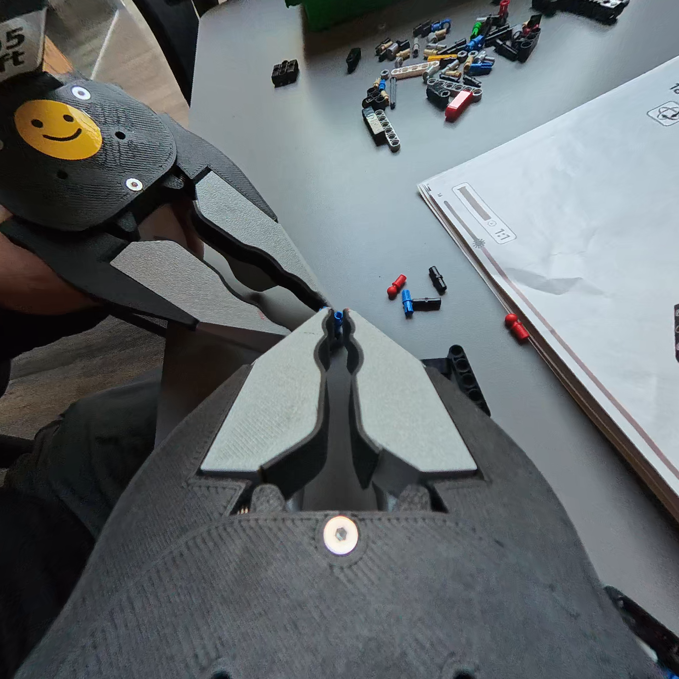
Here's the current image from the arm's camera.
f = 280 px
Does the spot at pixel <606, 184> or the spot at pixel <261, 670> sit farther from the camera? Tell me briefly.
The spot at pixel <606, 184> is further.

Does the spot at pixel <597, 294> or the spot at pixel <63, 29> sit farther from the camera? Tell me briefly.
The spot at pixel <63, 29> is further.

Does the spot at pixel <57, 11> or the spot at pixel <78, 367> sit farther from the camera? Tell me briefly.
The spot at pixel <57, 11> is further.

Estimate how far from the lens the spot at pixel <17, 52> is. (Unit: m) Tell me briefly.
Somewhere near 0.098 m.

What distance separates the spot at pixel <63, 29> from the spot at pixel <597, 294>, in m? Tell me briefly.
About 4.956 m.

